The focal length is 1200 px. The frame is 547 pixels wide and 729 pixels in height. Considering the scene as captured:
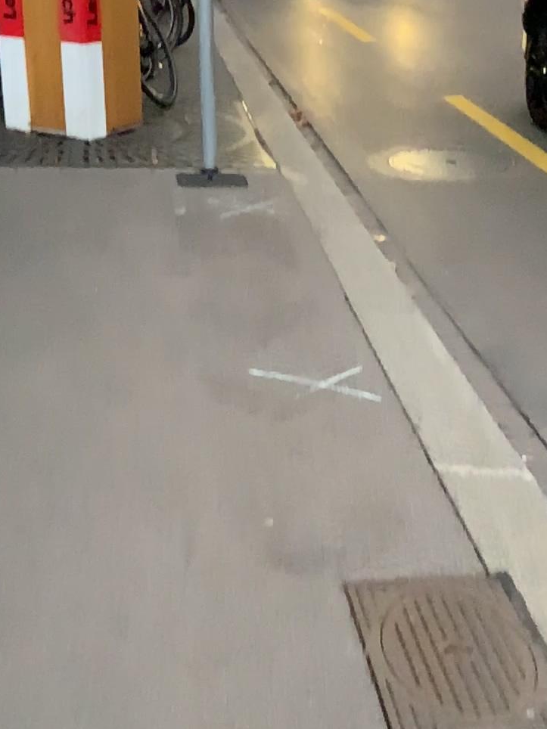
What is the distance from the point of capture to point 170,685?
7.22 ft

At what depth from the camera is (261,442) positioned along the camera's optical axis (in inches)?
124

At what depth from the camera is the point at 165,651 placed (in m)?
2.30

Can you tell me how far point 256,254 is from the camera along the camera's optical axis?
4769 mm

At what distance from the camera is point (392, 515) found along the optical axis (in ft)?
9.21

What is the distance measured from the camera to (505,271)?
4818 mm

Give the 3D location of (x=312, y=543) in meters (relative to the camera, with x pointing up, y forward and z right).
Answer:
(-0.40, 2.68, 0.09)

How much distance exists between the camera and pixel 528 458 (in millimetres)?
3308

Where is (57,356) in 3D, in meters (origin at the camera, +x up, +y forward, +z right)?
(0.02, 3.69, -0.65)

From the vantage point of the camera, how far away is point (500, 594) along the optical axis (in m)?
2.51

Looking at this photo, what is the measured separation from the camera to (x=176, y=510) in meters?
2.81
